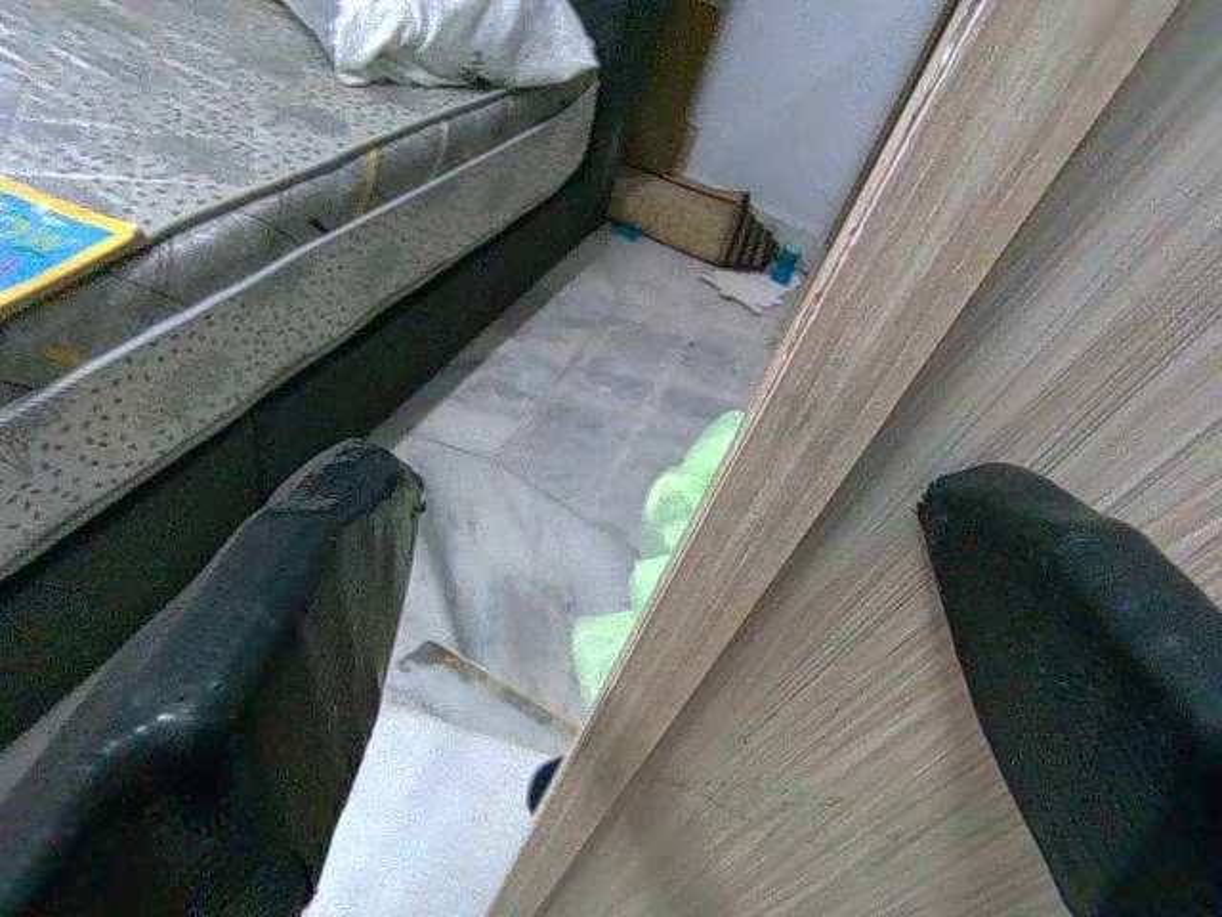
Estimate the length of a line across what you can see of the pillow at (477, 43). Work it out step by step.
Real size ≈ 35.7 cm
Opposite edges: (321, 43), (590, 43)
Size in pixels = 590 - 321 = 269 px
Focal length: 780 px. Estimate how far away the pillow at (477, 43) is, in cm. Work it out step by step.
Distance = focal length × real size / size in pixels = 780 × 35.7 / 269 = 103.5 cm
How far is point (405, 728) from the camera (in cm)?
82.6
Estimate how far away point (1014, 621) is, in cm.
8.0
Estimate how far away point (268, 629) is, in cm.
6.1
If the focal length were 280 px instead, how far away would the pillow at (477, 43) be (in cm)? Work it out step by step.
Distance = focal length × real size / size in pixels = 280 × 35.7 / 269 = 37.2 cm
